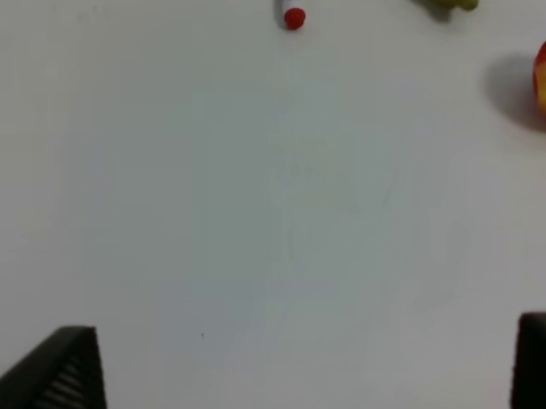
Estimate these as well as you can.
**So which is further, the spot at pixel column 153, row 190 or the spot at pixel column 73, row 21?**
the spot at pixel column 73, row 21

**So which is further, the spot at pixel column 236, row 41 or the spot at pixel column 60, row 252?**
the spot at pixel column 236, row 41

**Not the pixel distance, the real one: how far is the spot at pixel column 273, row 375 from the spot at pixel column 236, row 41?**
0.250 m

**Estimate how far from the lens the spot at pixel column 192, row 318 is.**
0.391 m

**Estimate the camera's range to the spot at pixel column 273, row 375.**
0.379 m

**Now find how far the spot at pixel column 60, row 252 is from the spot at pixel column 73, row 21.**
0.191 m

